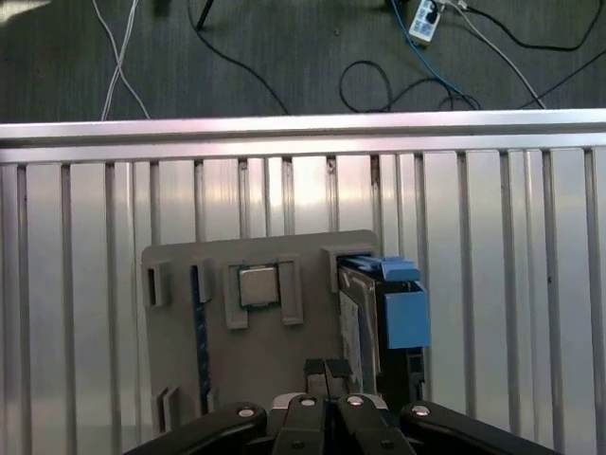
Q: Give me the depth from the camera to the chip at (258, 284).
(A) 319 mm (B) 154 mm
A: A
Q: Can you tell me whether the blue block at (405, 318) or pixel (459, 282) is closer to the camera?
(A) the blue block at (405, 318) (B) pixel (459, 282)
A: A
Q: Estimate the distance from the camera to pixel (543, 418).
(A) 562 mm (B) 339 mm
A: B
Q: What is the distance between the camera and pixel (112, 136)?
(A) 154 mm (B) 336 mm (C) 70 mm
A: B
